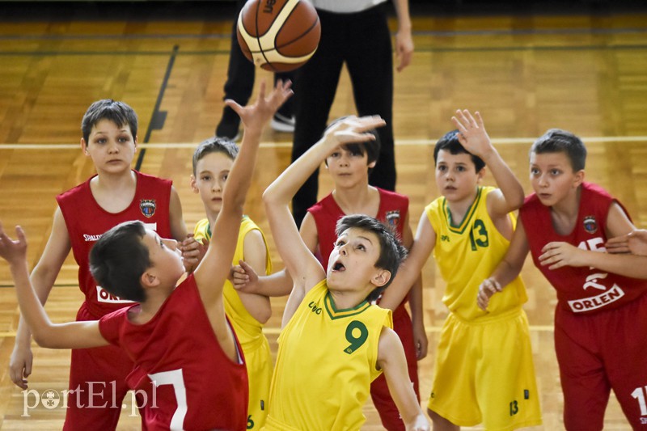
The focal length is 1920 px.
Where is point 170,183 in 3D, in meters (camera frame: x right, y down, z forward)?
(-0.62, -0.13, 7.81)

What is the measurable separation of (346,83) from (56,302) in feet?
20.0

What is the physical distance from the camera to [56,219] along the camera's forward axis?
7621 mm

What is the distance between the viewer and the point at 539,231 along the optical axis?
7773mm

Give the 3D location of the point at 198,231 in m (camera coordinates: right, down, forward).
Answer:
(-0.52, 0.07, 8.05)

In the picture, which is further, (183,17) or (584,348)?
(183,17)

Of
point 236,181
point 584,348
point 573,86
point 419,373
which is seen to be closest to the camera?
point 236,181

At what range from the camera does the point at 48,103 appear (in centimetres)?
1584

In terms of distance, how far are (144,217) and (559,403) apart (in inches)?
96.3

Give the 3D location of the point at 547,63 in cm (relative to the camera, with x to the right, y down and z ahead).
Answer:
(194, -132, 1667)

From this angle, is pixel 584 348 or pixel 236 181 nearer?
pixel 236 181

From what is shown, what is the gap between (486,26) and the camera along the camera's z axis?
18.4 m

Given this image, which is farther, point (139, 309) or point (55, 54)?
point (55, 54)

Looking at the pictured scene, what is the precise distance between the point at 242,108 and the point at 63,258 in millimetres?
2342

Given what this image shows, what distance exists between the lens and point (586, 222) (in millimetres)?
7625

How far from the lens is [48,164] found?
1394 cm

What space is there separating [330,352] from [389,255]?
45cm

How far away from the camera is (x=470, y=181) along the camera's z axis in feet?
26.6

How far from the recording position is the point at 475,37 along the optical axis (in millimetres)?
17922

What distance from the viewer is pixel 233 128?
1466 cm

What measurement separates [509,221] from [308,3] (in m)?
1.28

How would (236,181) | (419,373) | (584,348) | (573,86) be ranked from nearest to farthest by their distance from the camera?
(236,181) → (584,348) → (419,373) → (573,86)

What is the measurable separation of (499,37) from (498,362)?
10.1 metres
